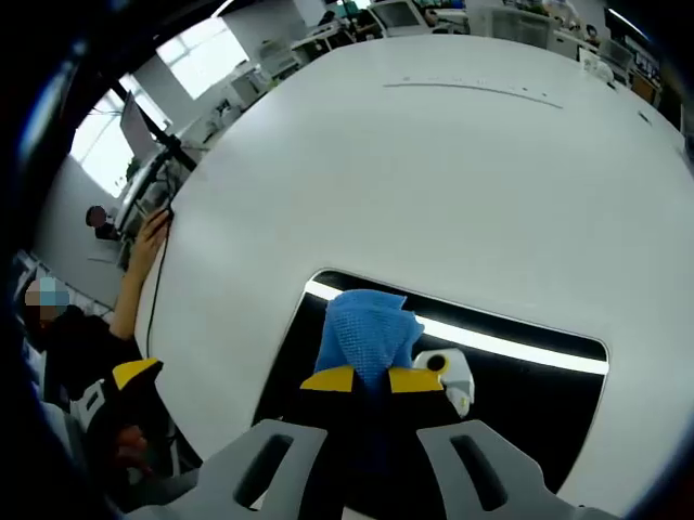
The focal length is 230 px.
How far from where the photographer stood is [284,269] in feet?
0.619

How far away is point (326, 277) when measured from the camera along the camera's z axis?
0.544 ft

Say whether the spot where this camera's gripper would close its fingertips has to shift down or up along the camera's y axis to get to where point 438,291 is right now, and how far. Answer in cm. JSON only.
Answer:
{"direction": "up", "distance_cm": 3.8}

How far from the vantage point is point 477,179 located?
6.56 inches

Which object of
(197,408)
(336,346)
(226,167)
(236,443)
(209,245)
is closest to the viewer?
(236,443)

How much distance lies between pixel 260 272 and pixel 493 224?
200 millimetres

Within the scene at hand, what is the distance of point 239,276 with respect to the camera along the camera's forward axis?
0.205 metres

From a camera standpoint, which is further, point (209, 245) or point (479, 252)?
point (209, 245)

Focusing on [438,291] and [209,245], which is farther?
[209,245]

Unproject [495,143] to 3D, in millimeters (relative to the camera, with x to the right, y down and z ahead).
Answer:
(135, -123, 178)

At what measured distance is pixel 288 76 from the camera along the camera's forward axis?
2.218m

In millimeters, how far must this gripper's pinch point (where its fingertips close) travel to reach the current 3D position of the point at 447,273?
70

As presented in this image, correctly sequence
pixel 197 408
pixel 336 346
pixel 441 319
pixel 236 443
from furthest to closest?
1. pixel 197 408
2. pixel 441 319
3. pixel 336 346
4. pixel 236 443

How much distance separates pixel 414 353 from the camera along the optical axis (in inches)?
4.95

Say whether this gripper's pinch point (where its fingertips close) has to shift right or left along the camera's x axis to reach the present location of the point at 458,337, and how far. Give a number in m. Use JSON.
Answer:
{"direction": "right", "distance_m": 0.046}

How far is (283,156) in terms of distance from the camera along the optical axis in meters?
0.275

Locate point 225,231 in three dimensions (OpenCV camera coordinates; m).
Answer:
(-0.169, -0.043, 0.247)

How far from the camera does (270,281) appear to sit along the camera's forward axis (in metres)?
0.189

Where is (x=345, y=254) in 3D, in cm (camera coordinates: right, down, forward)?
(-1.2, -0.9, 17.5)

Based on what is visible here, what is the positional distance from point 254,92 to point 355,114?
4.668m

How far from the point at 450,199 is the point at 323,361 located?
0.147 m

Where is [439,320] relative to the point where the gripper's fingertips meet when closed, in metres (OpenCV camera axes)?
(0.036, -0.022, 0.002)

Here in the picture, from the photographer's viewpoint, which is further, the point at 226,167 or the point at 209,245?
the point at 226,167

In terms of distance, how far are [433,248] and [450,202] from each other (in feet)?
0.146

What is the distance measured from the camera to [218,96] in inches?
115.41

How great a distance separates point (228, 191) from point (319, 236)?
0.212m

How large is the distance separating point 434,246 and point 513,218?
6.9 cm
